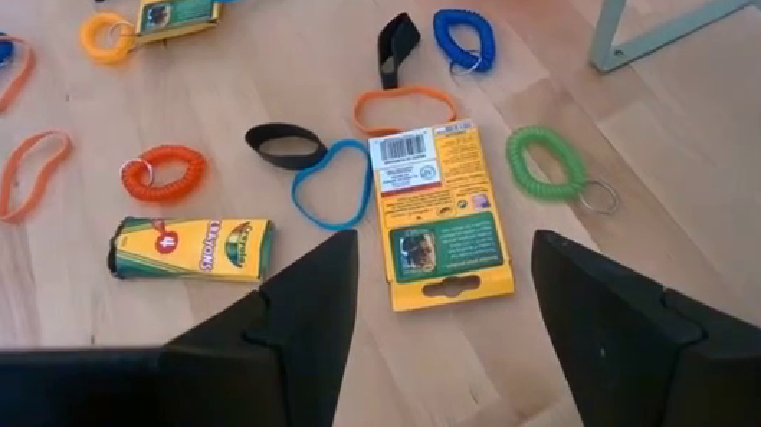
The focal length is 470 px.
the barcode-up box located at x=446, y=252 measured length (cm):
11.2
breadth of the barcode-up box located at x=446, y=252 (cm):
6.9
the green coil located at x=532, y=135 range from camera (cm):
30.4
